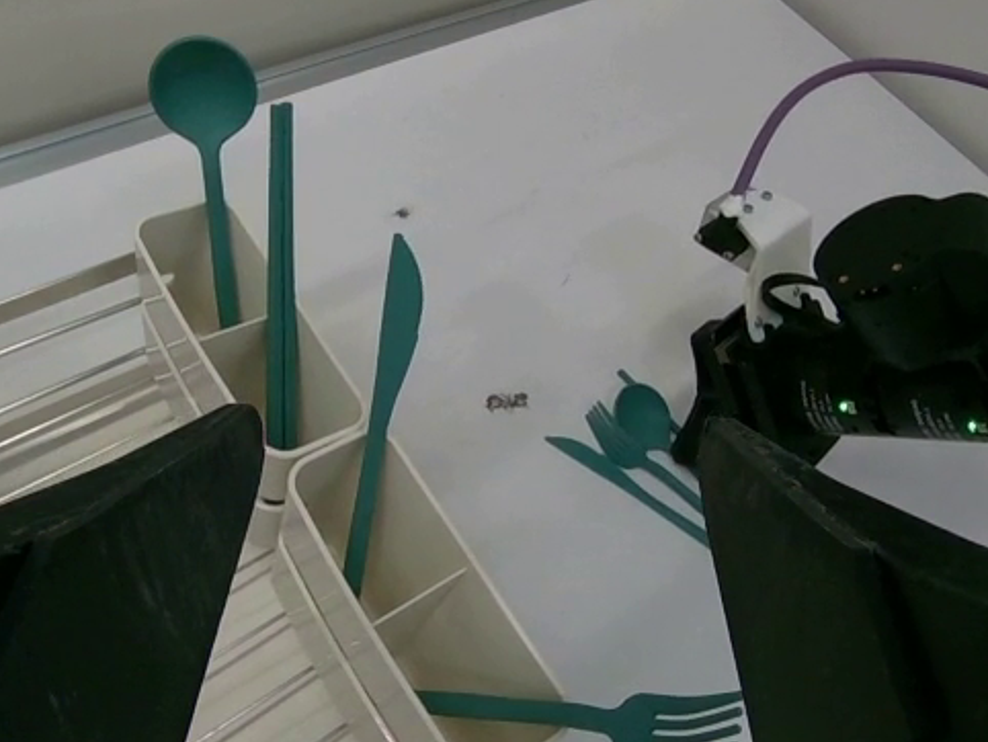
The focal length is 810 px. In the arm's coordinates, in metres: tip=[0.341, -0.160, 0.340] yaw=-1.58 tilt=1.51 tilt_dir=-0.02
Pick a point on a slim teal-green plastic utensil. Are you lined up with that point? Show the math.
Slim teal-green plastic utensil: at (400, 312)
Spot straight below the gripper: (374, 735)
Error right in the image ≈ -0.014 m (measured parallel to the ground, though from here the point appears right of the landing spot)
Error up in the image ≈ 0.103 m
Image right, in the arm's axes = (cos(yaw), sin(yaw)) = (cos(-1.58), sin(-1.58)) = (-0.009, -1.000)
Image up, in the arm's axes = (-sin(yaw), cos(yaw)) = (1.000, -0.009)
Move = error right × image right + error up × image up = -0.014 × (-0.009, -1.000) + 0.103 × (1.000, -0.009) = (0.103, 0.013) m
New position = tip + move = (0.341, -0.160) + (0.103, 0.013) = (0.444, -0.147) m
Distance to move = √(0.103² + 0.013²) = 0.104 m
Lined up (within 0.02 m)? 0.104 ≥ 0.02, so no
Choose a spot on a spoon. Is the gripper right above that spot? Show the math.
Spoon: at (201, 80)
Spot straight below the gripper: (374, 735)
Error right in the image ≈ -0.104 m
Error up in the image ≈ 0.198 m
Image right, in the arm's axes = (cos(yaw), sin(yaw)) = (cos(-1.58), sin(-1.58)) = (-0.009, -1.000)
Image up, in the arm's axes = (-sin(yaw), cos(yaw)) = (1.000, -0.009)
Move = error right × image right + error up × image up = -0.104 × (-0.009, -1.000) + 0.198 × (1.000, -0.009) = (0.199, 0.102) m
New position = tip + move = (0.341, -0.160) + (0.199, 0.102) = (0.540, -0.058) m
Distance to move = √(0.199² + 0.102²) = 0.224 m
Lined up (within 0.02 m)? 0.224 ≥ 0.02, so no
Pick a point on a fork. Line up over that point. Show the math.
Fork: at (620, 445)
Spot straight below the gripper: (374, 735)
Error right in the image ≈ 0.139 m
Error up in the image ≈ 0.176 m
Image right, in the arm's axes = (cos(yaw), sin(yaw)) = (cos(-1.58), sin(-1.58)) = (-0.009, -1.000)
Image up, in the arm's axes = (-sin(yaw), cos(yaw)) = (1.000, -0.009)
Move = error right × image right + error up × image up = 0.139 × (-0.009, -1.000) + 0.176 × (1.000, -0.009) = (0.175, -0.141) m
New position = tip + move = (0.341, -0.160) + (0.175, -0.141) = (0.516, -0.301) m
Distance to move = √(0.175² + (-0.141)²) = 0.225 m
Lined up already (within 0.02 m)? 0.225 ≥ 0.02, so no
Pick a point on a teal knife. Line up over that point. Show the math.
Teal knife: at (574, 449)
Spot straight below the gripper: (374, 735)
Error right in the image ≈ 0.110 m
Error up in the image ≈ 0.172 m
Image right, in the arm's axes = (cos(yaw), sin(yaw)) = (cos(-1.58), sin(-1.58)) = (-0.009, -1.000)
Image up, in the arm's axes = (-sin(yaw), cos(yaw)) = (1.000, -0.009)
Move = error right × image right + error up × image up = 0.110 × (-0.009, -1.000) + 0.172 × (1.000, -0.009) = (0.171, -0.112) m
New position = tip + move = (0.341, -0.160) + (0.171, -0.112) = (0.512, -0.272) m
Distance to move = √(0.171² + (-0.112)²) = 0.204 m
Lined up already (within 0.02 m)? 0.204 ≥ 0.02, so no
